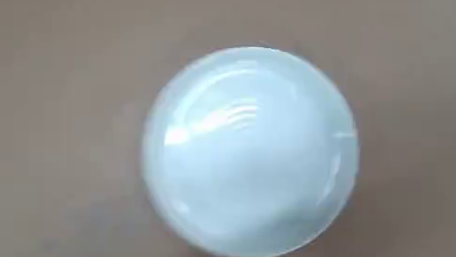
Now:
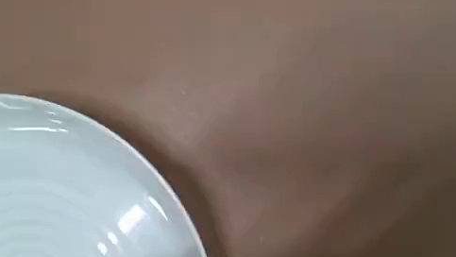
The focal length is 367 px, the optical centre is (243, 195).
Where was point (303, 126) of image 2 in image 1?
[408, 122]
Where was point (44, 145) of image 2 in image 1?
[289, 84]
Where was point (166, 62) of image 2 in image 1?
[360, 69]
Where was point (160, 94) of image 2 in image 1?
[351, 82]
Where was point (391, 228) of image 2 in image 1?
[426, 181]
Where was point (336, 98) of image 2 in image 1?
[426, 116]
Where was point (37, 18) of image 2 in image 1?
[308, 22]
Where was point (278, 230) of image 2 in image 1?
[378, 164]
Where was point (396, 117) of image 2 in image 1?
[447, 134]
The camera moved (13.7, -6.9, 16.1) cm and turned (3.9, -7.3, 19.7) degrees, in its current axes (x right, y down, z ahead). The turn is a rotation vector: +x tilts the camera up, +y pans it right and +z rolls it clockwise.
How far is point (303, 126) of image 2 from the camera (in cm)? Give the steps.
Same point in image 1: (408, 122)
Lens distortion: small
Corrected for the turn = (408, 122) rotated by (-3.9, 7.3, -19.7) degrees = (431, 82)
Disparity in x = 431 - 303 = 128 px
Pixels from centre = 431 - 243 = 188 px
Depth = (focal length * move right - pixels from centre * move ahead) / disparity = (367 * 13.7 - 188 * 16.1) / 128 = (5027.9 - 3026.8) / 128 = 2001.1 / 128 = 15.6 cm
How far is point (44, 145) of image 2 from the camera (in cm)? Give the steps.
Same point in image 1: (289, 84)
Lens distortion: small
Corrected for the turn = (289, 84) rotated by (-3.9, 7.3, -19.7) degrees = (299, 92)
Disparity in x = 299 - 44 = 255 px
Pixels from centre = 299 - 243 = 56 px
Depth = (focal length * move right - pixels from centre * move ahead) / disparity = (367 * 13.7 - 56 * 16.1) / 255 = (5027.9 - 901.6) / 255 = 4126.3 / 255 = 16.2 cm
